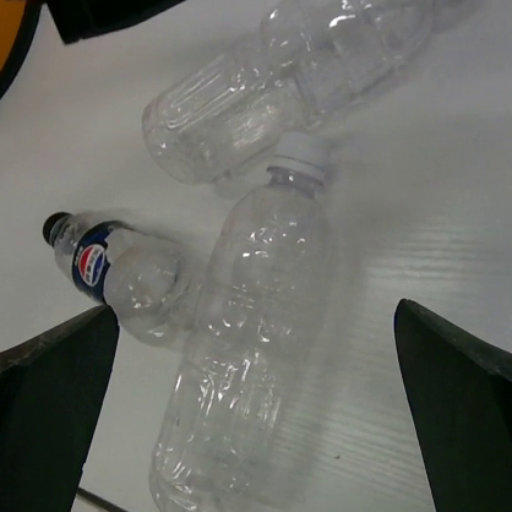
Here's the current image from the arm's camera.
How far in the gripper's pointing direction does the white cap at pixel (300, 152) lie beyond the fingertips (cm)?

12.0cm along the approach axis.

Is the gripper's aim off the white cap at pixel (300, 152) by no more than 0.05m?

yes

